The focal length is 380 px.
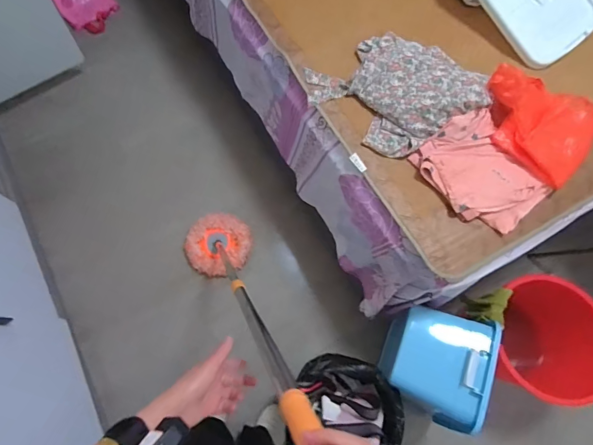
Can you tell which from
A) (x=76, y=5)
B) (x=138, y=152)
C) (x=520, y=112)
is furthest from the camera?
(x=138, y=152)

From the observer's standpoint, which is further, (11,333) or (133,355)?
(133,355)

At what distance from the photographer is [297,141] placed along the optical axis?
1083mm

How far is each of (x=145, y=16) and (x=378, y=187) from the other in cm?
137.0

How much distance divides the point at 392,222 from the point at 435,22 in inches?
23.82

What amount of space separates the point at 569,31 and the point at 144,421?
1.321m

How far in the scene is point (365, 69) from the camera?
947 mm

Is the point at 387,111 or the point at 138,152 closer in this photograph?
the point at 387,111

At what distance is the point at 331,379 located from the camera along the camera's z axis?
1.117m

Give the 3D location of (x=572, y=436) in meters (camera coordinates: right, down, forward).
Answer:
(0.846, 0.660, 1.318)

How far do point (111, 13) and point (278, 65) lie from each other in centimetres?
98.0

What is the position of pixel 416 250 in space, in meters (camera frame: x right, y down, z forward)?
(0.261, 0.059, 0.877)

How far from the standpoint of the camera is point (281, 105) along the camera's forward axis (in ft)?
3.543

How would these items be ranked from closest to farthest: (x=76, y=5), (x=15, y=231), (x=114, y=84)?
(x=15, y=231), (x=76, y=5), (x=114, y=84)

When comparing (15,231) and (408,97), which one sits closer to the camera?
(408,97)

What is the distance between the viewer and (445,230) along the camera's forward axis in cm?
89.9

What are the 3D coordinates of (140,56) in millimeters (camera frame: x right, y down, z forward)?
(-728, -775, 1648)

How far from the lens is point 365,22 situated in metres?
1.055

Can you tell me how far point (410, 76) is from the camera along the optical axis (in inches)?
37.15

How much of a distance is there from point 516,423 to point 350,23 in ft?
4.414

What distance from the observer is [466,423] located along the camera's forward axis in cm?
93.1

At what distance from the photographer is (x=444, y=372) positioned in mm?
981

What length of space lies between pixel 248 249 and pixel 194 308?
280 mm
